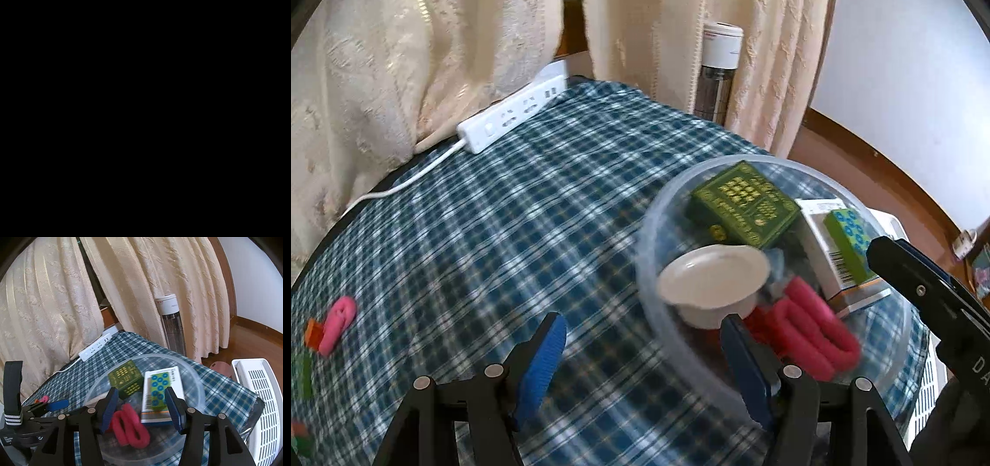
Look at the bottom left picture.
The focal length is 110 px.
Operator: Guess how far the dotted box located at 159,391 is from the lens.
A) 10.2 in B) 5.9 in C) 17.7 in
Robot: B
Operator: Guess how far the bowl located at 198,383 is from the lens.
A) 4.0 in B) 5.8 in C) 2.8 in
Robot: B
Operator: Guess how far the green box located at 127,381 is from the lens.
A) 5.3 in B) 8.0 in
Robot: B
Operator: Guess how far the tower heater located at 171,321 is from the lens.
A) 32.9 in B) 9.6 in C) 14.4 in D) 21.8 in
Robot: D
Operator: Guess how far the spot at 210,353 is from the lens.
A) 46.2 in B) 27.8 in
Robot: A
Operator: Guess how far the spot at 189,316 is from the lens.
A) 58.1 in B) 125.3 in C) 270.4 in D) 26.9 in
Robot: D
